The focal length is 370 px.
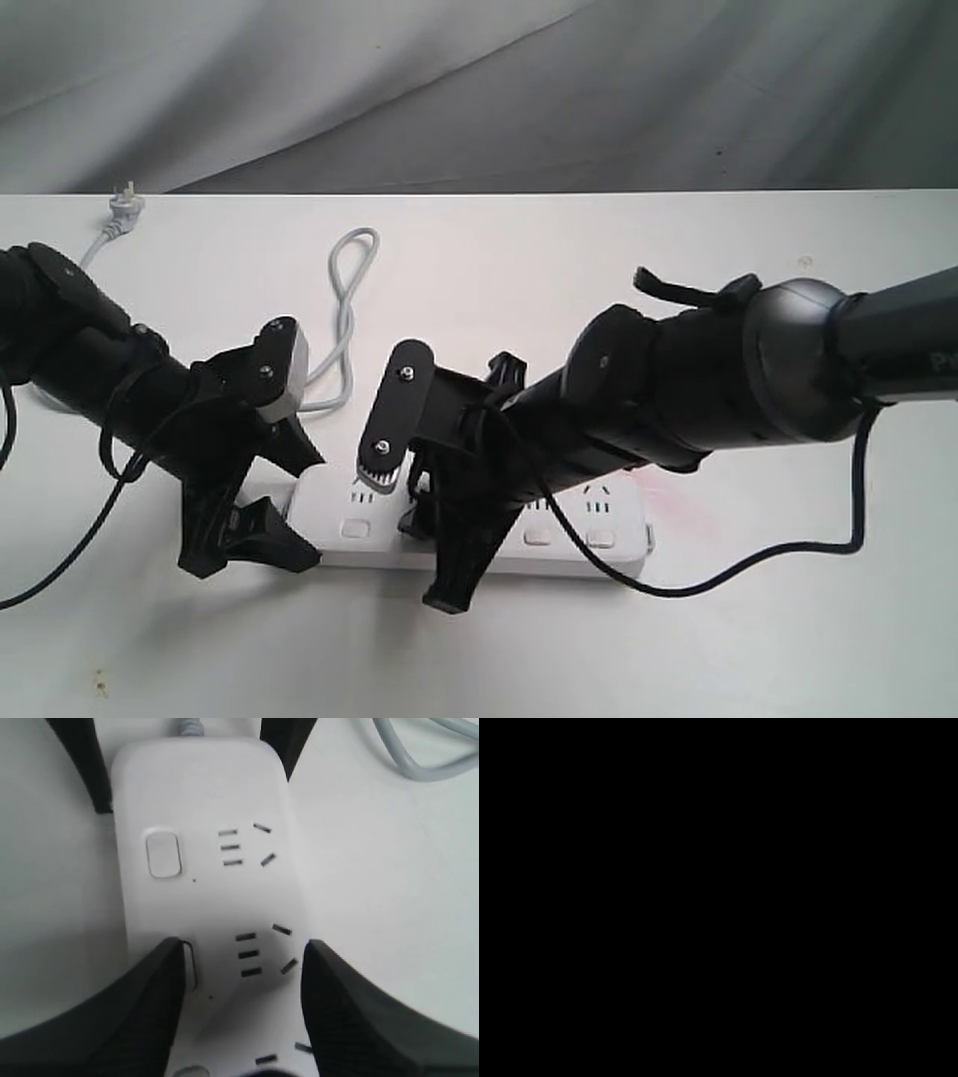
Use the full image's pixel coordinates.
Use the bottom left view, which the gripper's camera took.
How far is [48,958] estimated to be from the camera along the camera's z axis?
0.142 m

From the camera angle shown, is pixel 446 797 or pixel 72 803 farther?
pixel 446 797

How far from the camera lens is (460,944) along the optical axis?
18.2 centimetres

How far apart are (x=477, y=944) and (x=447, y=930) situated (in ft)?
0.059

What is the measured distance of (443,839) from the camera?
0.632 feet

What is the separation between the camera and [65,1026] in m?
0.066

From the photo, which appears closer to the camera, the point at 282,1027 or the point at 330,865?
the point at 282,1027

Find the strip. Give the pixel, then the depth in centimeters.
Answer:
(203, 793), 14.0 centimeters

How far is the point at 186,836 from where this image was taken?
0.444 feet

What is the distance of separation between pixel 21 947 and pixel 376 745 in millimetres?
191

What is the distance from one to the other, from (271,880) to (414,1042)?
83mm

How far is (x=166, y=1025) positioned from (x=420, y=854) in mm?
152

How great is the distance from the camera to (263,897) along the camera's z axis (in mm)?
136

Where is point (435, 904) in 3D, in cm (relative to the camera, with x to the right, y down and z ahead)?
(9.7, 1.1, 18.4)

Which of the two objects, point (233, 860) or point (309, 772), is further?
point (309, 772)

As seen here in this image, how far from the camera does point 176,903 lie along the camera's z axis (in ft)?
0.424

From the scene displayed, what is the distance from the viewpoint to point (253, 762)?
5.79 inches

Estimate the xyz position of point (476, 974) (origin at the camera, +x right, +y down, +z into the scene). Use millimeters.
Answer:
(115, 45, 180)
